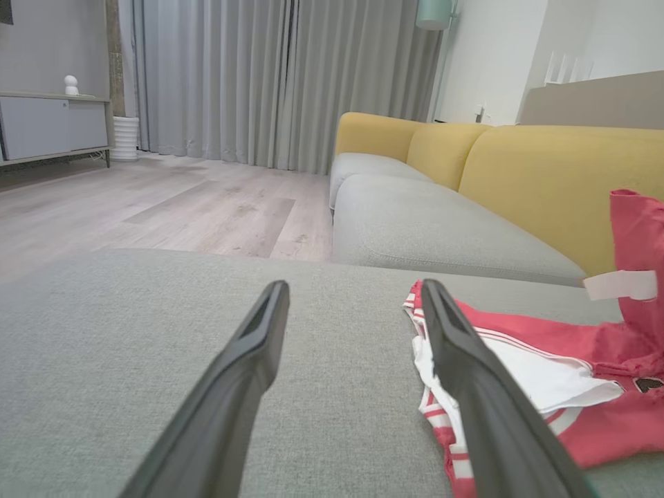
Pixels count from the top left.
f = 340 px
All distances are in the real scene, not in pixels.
Going straight from pixel column 19, row 481 to pixel column 509, row 238 covers 881 mm.
The camera depth at pixel column 263, row 182 is 2914 mm.
Taking depth into account, pixel column 662, row 301 and pixel column 263, row 182 are 2859 mm apart.
From where the picture was taken, pixel column 662, row 301 is about 249 mm away.
From the lens, pixel column 509, row 238 is about 799 mm away.
Measured from the camera, the closer of pixel column 642, row 148 and pixel column 489, row 205 is pixel column 642, row 148.
The distance of pixel column 489, row 205 from pixel column 470, row 198 is about 196 mm.
